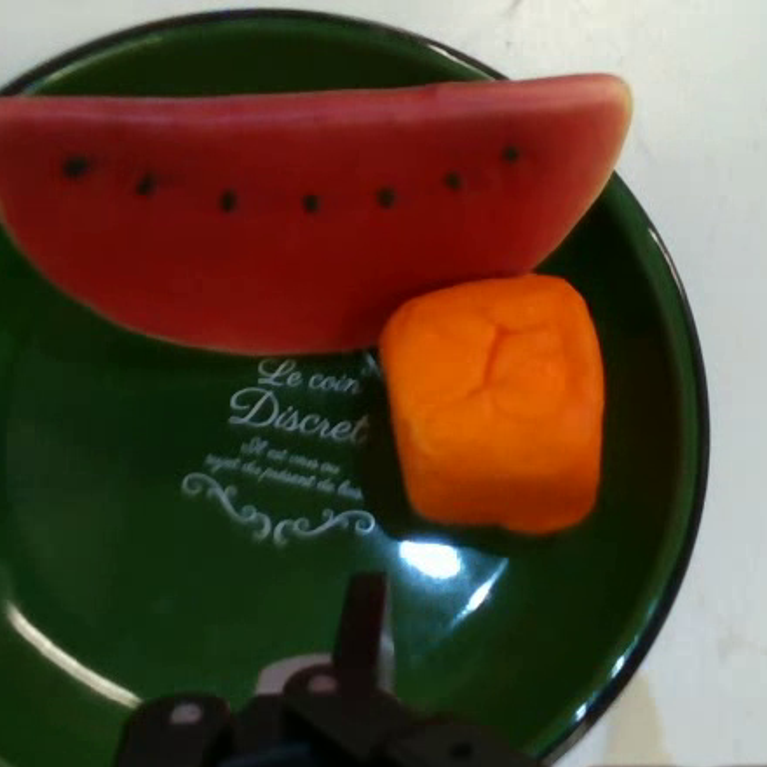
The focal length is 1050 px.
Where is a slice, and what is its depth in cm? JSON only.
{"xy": [248, 225], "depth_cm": 25.1}
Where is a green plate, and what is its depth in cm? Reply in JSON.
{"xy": [95, 541], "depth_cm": 28.2}
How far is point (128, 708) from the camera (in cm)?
26.9
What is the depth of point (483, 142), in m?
0.247
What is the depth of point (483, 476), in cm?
25.0
